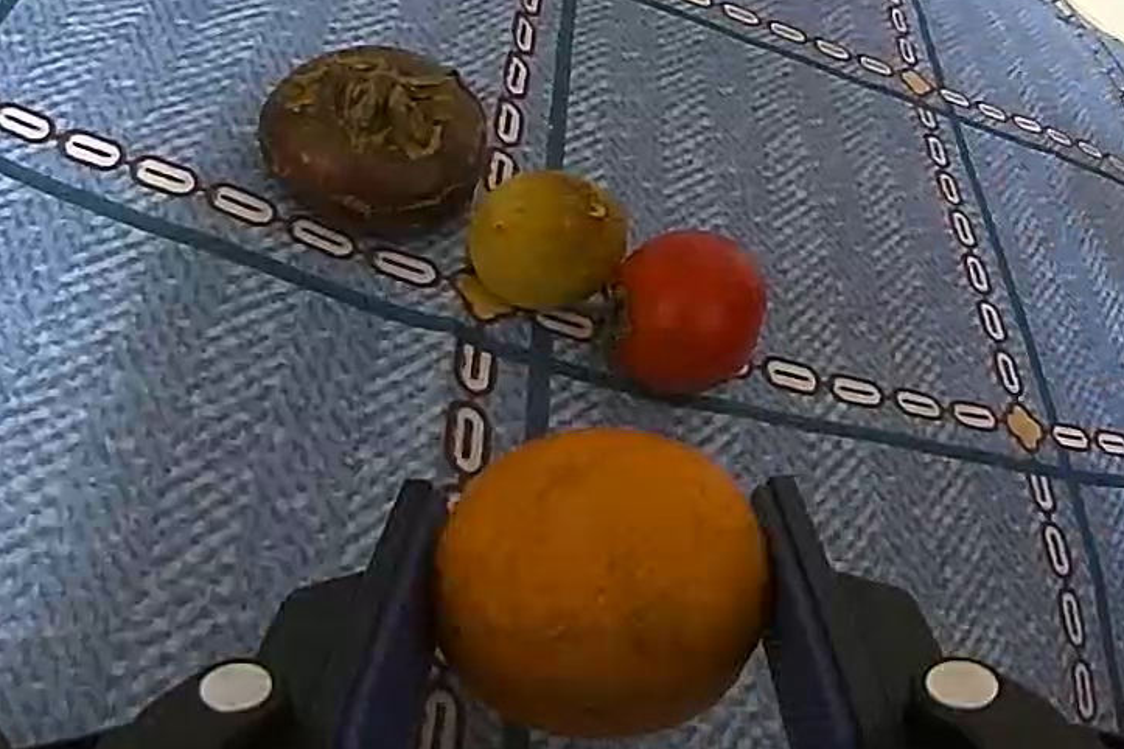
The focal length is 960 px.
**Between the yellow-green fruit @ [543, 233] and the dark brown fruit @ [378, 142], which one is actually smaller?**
the yellow-green fruit

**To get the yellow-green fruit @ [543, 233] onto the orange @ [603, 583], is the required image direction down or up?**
down

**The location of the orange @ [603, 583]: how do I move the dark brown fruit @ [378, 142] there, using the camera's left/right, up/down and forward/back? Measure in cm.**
right 3.9 centimetres; down 5.3 centimetres; back 6.9 centimetres

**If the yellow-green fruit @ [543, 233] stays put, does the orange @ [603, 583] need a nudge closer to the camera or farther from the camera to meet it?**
farther

